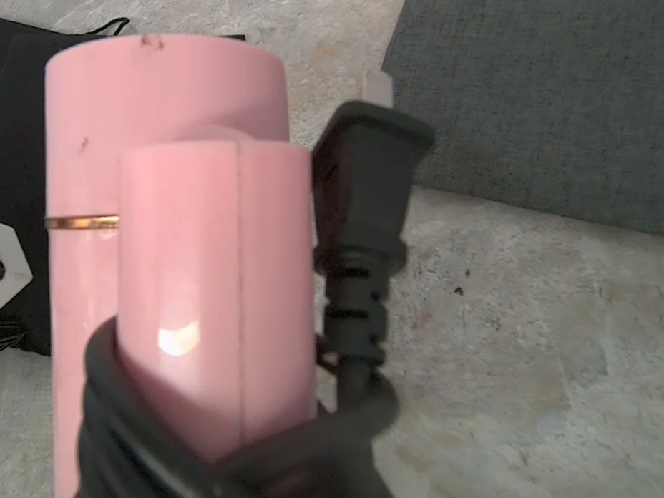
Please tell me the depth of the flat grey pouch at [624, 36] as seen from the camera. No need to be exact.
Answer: 301mm
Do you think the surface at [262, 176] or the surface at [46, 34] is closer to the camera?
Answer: The surface at [262, 176]
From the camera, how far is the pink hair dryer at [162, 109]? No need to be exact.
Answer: 82mm
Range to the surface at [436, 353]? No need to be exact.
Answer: 301mm
